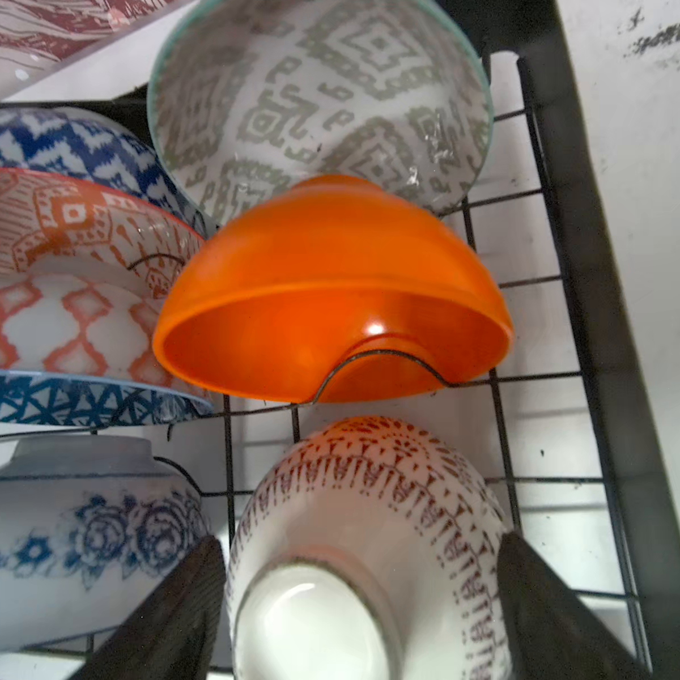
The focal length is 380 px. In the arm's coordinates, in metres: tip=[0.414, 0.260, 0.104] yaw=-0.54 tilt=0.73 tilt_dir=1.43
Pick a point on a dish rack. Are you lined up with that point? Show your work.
Dish rack: pixel (550, 423)
Where the gripper would land if lowered vertically: (357, 552)
Error right in the picture ≈ 0.058 m
Error up in the picture ≈ 0.028 m
Picture right, in the arm's axes = (cos(yaw), sin(yaw)) = (cos(-0.54), sin(-0.54)) = (0.858, -0.514)
Picture up, in the arm's axes = (-sin(yaw), cos(yaw)) = (0.514, 0.858)
Move = error right × picture right + error up × picture up = 0.058 × (0.858, -0.514) + 0.028 × (0.514, 0.858) = (0.064, -0.006) m
Goal = tip + move = (0.414, 0.260) + (0.064, -0.006) = (0.478, 0.254) m
Distance to move = √(0.064² + (-0.006)²) = 0.064 m
Lined up (within 0.02 m)? 0.064 ≥ 0.02, so no
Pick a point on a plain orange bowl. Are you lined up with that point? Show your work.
Plain orange bowl: pixel (335, 275)
Where the gripper would land if lowered vertically: (357, 552)
Error right in the picture ≈ 0.004 m
Error up in the picture ≈ 0.060 m
Picture right, in the arm's axes = (cos(yaw), sin(yaw)) = (cos(-0.54), sin(-0.54)) = (0.858, -0.514)
Picture up, in the arm's axes = (-sin(yaw), cos(yaw)) = (0.514, 0.858)
Move = error right × picture right + error up × picture up = 0.004 × (0.858, -0.514) + 0.060 × (0.514, 0.858) = (0.034, 0.049) m
Goal = tip + move = (0.414, 0.260) + (0.034, 0.049) = (0.448, 0.309) m
Distance to move = √(0.034² + 0.049²) = 0.060 m
Lined up (within 0.02 m)? 0.060 ≥ 0.02, so no
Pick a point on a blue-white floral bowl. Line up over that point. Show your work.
Blue-white floral bowl: pixel (32, 556)
Where the gripper would land if lowered vertically: (357, 552)
Error right in the picture ≈ -0.098 m
Error up in the picture ≈ -0.006 m
Picture right, in the arm's axes = (cos(yaw), sin(yaw)) = (cos(-0.54), sin(-0.54)) = (0.858, -0.514)
Picture up, in the arm's axes = (-sin(yaw), cos(yaw)) = (0.514, 0.858)
Move = error right × picture right + error up × picture up = -0.098 × (0.858, -0.514) + (-0.006) × (0.514, 0.858) = (-0.087, 0.045) m
Goal = tip + move = (0.414, 0.260) + (-0.087, 0.045) = (0.327, 0.305) m
Distance to move = √((-0.087)² + 0.045²) = 0.098 m
Already lined up (within 0.02 m)? 0.098 ≥ 0.02, so no
